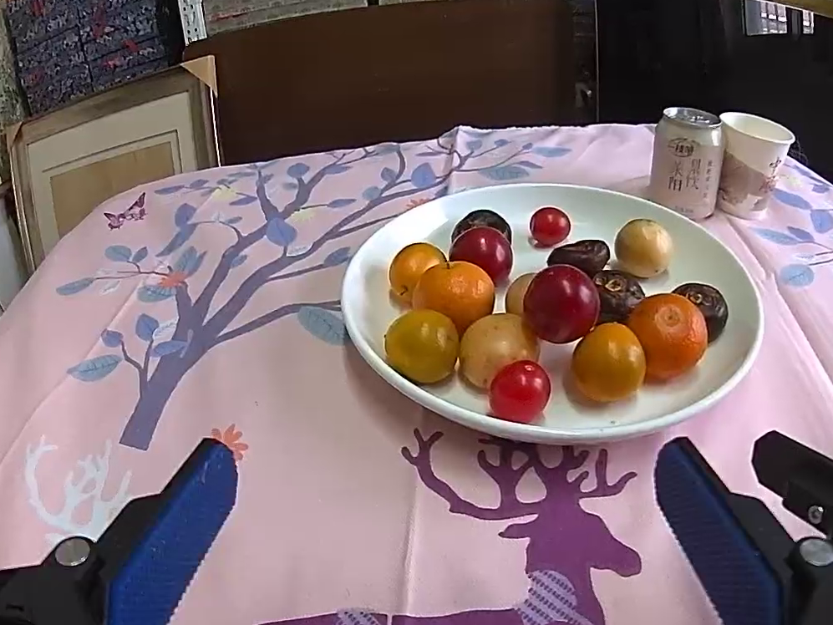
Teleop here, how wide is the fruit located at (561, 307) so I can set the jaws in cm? approximately 3.8 cm
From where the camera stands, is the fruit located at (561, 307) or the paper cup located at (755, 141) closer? the fruit
